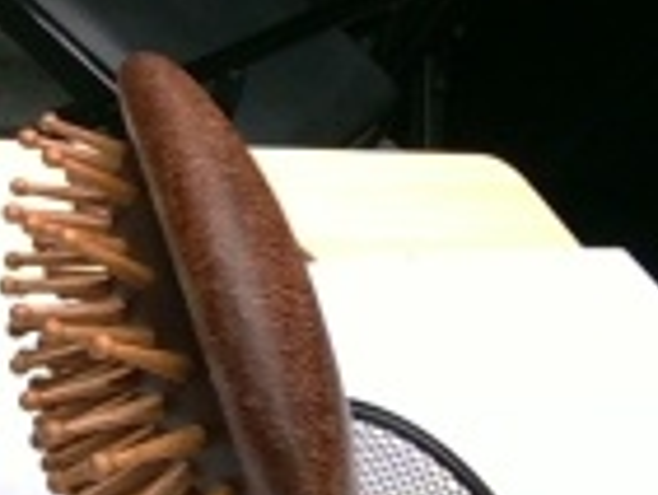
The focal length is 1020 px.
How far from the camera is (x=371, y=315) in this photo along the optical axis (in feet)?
1.547

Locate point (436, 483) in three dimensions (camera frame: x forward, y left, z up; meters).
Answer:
(0.282, -0.026, -0.062)

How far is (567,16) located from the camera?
146.3 cm

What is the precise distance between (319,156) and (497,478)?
0.217 m

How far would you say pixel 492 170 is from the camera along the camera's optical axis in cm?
68.5

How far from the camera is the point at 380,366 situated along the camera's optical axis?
45.2cm

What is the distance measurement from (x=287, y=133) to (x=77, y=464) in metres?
0.813

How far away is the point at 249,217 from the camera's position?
4.86 inches

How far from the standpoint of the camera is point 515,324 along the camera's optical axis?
0.531 meters

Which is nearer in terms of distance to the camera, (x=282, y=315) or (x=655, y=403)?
(x=282, y=315)

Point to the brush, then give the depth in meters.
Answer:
(226, 413), 0.114 meters

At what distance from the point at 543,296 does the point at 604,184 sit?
0.938 metres

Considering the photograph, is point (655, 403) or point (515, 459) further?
point (655, 403)

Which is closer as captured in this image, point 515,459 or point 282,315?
point 282,315

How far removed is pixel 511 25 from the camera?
4.979 ft

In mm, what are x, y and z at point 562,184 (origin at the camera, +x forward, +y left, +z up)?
(1500, -320, 93)

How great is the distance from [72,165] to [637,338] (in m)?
0.492

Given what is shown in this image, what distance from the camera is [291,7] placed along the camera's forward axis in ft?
3.808
